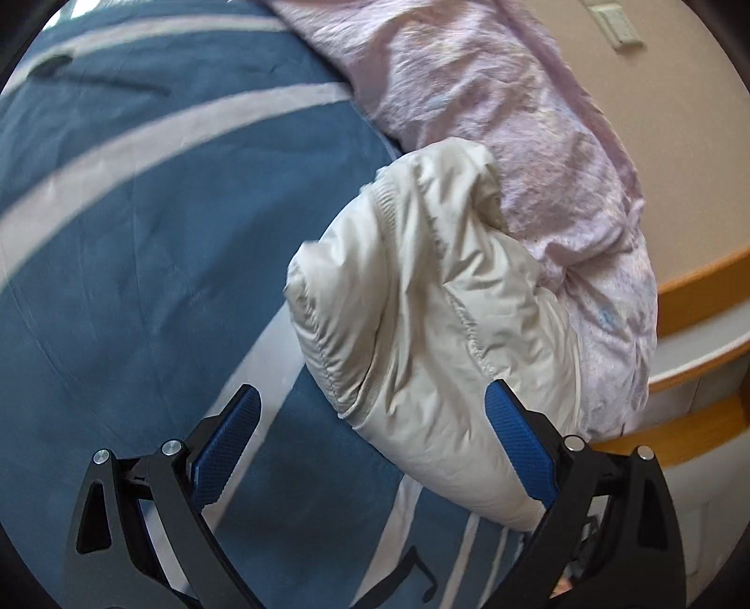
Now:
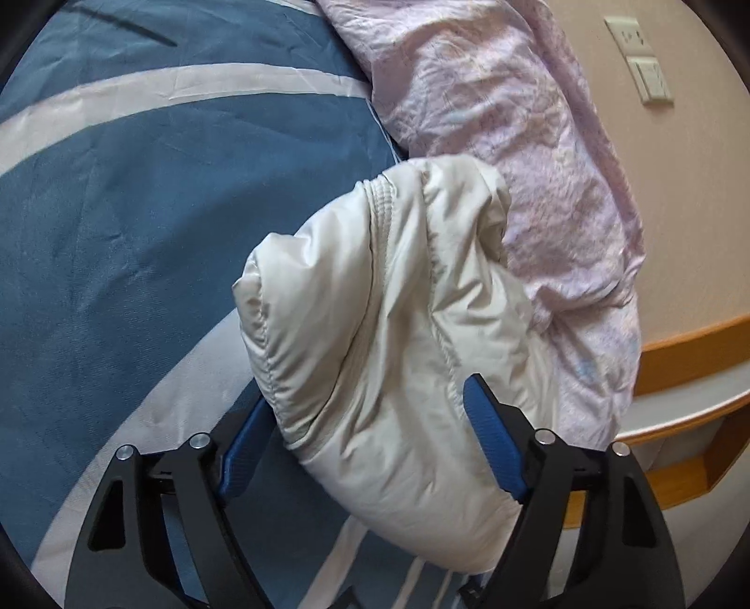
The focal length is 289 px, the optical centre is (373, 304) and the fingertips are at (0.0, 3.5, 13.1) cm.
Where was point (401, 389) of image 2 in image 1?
[427, 350]
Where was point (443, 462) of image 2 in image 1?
[475, 411]
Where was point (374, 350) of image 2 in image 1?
[400, 320]
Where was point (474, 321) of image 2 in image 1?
[480, 285]
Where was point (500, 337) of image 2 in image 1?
[507, 295]
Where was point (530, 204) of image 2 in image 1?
[523, 168]
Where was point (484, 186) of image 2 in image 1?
[473, 166]
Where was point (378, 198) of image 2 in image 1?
[381, 198]
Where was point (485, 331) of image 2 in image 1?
[491, 292]
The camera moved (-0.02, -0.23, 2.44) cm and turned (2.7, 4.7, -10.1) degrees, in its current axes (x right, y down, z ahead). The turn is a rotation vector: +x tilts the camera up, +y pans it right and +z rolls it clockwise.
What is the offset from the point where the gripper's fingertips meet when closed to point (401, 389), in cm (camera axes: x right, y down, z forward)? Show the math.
In image 1: (427, 350)
Lens distortion: small
With the camera's turn undone = (427, 350) rotated by (-2.7, -4.7, 10.1) degrees = (393, 370)
Shift in y = 370 - 389 = -19 px
Pixels from centre = 370 - 304 = 66 px
Depth = (focal length × move down - pixels from centre × move ahead) / shift = (289 × (-0.23) - 66 × 2.44) / (-19) = (-66.47 - 161.04) / (-19) = -227.51 / (-19) = 12.0 cm
Right of the camera = (x - centre x) × depth / focal length = (401 - 373) × 12.0 / 289 = 1.2 cm
Down from the camera = (y - centre y) × depth / focal length = (389 - 304) × 12.0 / 289 = 3.5 cm
Offset = (right, down, depth) - fingertips = (1.2, 3.5, 12.0) - (0.0, 3.5, 13.1) = (1.2, 0.0, -1.1) cm
Is that point where the fingertips would close? yes
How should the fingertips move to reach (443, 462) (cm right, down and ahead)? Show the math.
In image 1: (475, 411)
Lens distortion: too large to triangulate
Estimated depth ≈ 11.1 cm
Right of the camera ≈ 3.1 cm
Down from the camera ≈ 7.0 cm
Offset = (right, down, depth) - fingertips = (3.1, 7.0, 11.1) - (0.0, 3.5, 13.1) = (3.1, 3.5, -2.0) cm
Is that point where the fingertips would close? no
